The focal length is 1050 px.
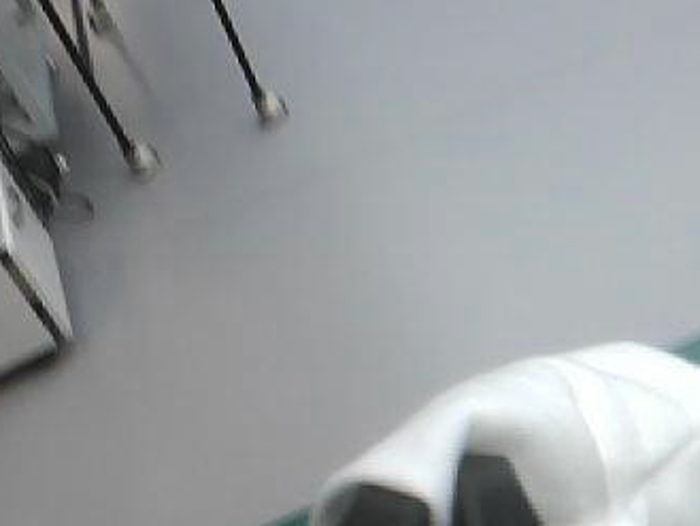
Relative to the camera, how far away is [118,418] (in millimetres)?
1859

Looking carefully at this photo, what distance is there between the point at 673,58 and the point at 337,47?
79.6 cm

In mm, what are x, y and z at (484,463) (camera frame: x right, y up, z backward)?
(14, -22, -113)

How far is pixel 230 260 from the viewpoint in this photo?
2.033 metres

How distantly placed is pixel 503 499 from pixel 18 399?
6.568 ft

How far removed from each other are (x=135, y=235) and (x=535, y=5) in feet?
3.269

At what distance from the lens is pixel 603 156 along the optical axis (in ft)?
6.147

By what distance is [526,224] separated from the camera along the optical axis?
1.817m

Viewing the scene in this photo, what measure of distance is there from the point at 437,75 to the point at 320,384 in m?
0.813

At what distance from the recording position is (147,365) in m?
1.918

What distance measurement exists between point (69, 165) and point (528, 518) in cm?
245.2

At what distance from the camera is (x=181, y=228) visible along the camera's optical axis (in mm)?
2156

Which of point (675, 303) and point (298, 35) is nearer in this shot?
point (675, 303)

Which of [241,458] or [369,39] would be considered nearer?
[241,458]

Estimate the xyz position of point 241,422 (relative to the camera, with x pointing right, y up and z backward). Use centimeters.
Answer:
(-17.6, -26.1, -174.3)

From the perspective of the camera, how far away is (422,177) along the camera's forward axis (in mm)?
2008

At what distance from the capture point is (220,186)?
2215 millimetres

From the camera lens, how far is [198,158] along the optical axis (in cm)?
231.0

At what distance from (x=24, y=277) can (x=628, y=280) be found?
3.452 ft

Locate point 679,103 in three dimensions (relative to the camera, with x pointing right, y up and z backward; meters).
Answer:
(0.610, 0.296, -1.906)
